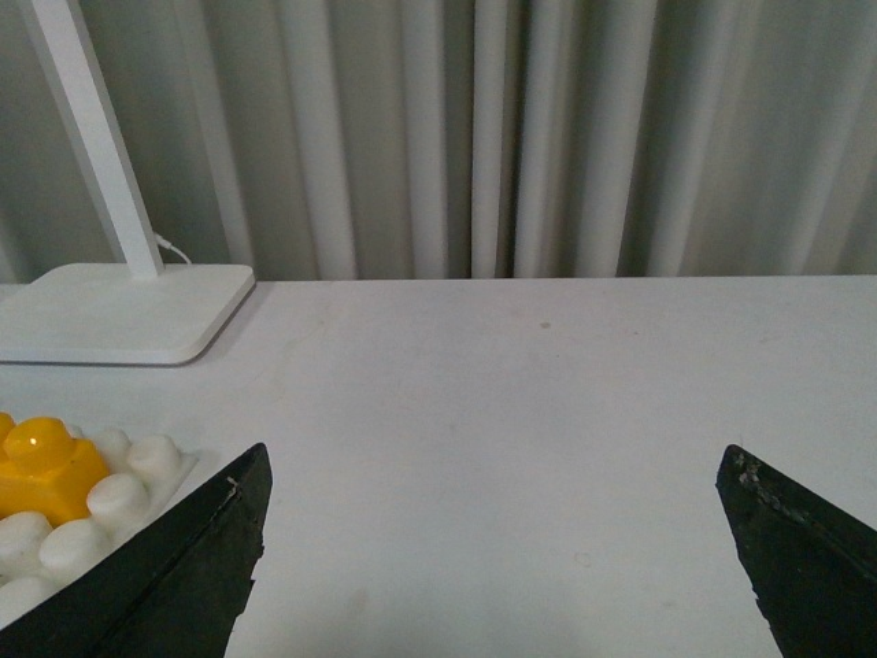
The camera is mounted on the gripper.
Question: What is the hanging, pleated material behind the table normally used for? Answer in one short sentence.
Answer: It is a curtain, normally used to cover a window or screen off an area.

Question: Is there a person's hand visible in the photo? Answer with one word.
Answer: No

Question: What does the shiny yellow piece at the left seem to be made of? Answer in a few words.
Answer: Glossy plastic

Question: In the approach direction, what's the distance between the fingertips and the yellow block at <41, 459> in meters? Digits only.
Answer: 0.130

